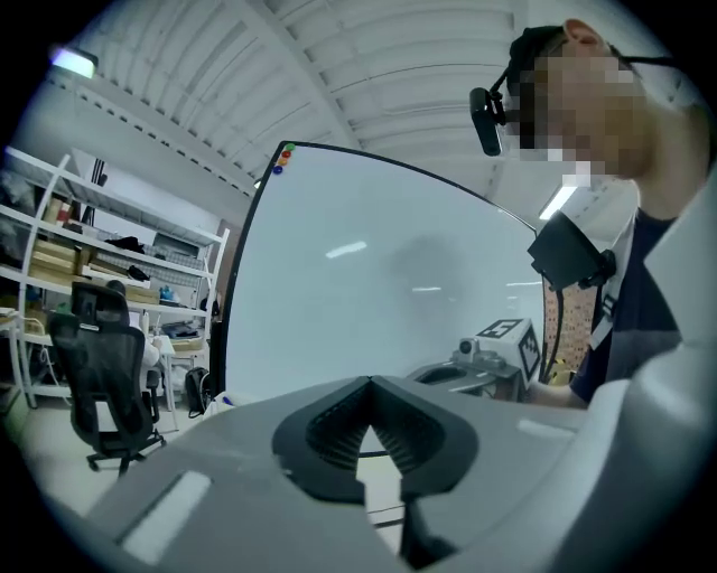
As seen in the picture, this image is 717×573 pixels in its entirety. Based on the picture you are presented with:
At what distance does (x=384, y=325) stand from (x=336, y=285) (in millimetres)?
150

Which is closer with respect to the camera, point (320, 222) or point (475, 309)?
point (320, 222)

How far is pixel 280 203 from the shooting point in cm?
38.6

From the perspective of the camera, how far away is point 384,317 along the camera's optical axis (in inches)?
16.11

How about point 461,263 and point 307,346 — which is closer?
point 307,346

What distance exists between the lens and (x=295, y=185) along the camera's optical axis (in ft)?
1.31

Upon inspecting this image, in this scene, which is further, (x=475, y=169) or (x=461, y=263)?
(x=475, y=169)

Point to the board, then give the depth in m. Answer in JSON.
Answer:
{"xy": [370, 279], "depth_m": 0.412}

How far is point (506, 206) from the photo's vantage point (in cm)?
181.2

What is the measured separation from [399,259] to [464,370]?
12.63 inches

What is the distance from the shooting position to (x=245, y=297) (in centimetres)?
34.6

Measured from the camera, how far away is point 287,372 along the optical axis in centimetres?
34.7

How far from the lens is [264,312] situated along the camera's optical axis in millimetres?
353

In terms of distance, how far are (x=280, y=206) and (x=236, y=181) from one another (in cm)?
231.5

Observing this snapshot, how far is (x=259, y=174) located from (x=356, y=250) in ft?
7.98

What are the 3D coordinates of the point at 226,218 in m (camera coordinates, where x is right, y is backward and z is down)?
(-2.206, -2.172, -1.187)

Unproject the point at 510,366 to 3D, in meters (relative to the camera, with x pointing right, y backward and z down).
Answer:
(0.155, -0.139, 0.079)

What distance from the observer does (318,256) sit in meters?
0.39
